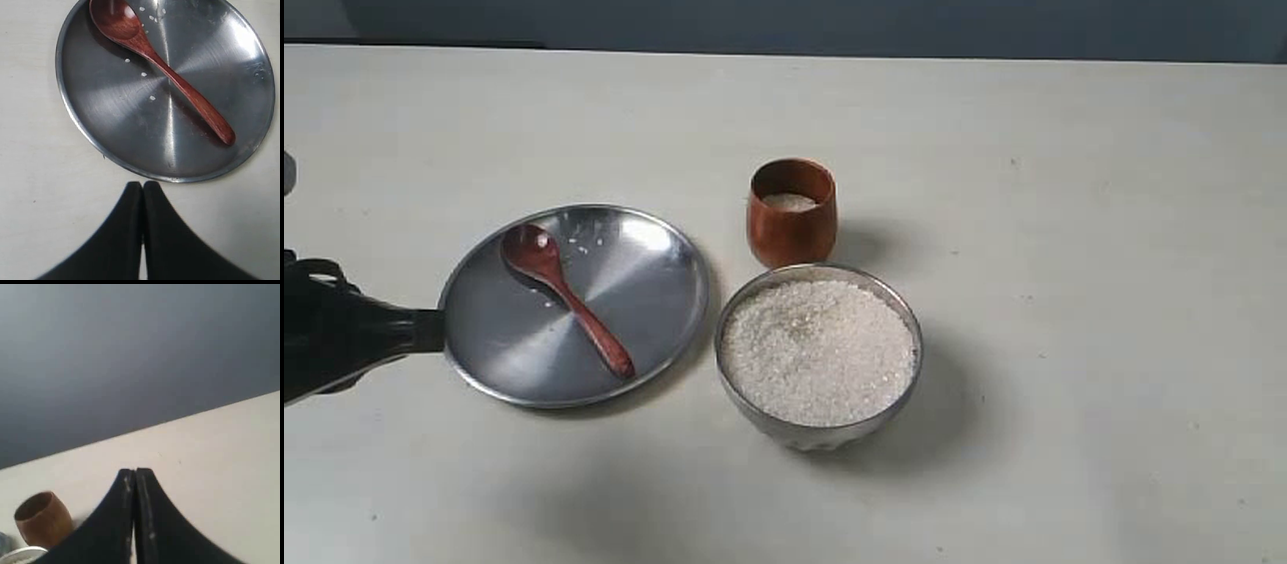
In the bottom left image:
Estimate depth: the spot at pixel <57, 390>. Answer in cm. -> 96.5 centimetres
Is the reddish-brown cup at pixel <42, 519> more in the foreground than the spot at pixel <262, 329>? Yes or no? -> Yes
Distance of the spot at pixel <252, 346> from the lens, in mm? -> 857 millimetres
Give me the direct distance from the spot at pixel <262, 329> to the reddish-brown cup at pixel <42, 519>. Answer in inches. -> 30.1 inches
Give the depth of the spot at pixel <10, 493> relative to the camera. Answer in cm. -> 70.9 centimetres
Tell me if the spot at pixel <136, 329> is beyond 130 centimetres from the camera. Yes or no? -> No
